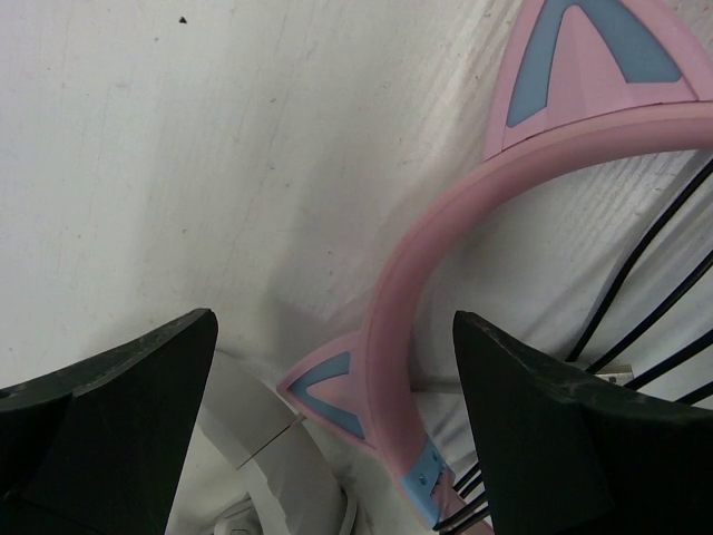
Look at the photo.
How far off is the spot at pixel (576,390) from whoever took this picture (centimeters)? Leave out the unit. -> 7.9
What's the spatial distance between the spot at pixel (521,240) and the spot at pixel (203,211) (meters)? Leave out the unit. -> 0.130
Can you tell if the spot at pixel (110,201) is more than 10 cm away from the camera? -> Yep
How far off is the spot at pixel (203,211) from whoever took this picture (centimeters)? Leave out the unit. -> 19.0
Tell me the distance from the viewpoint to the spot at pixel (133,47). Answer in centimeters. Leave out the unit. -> 17.5
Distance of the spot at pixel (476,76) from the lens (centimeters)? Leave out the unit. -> 14.0
